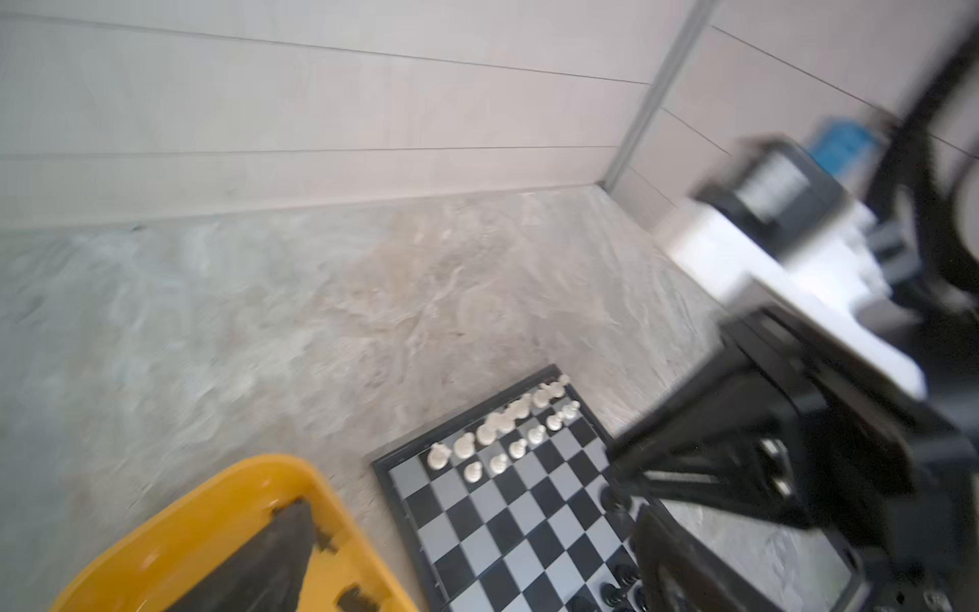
For the jaws to reach the chessboard at (514, 542), they need to travel 0.040 m right, 0.213 m down and 0.131 m forward.
For the jaws to reach the black pawn at (610, 591), they need to travel 0.122 m right, 0.239 m down and 0.106 m forward.
For the jaws to reach the yellow tray at (164, 557), they need to travel 0.226 m left, 0.168 m down and 0.095 m forward.
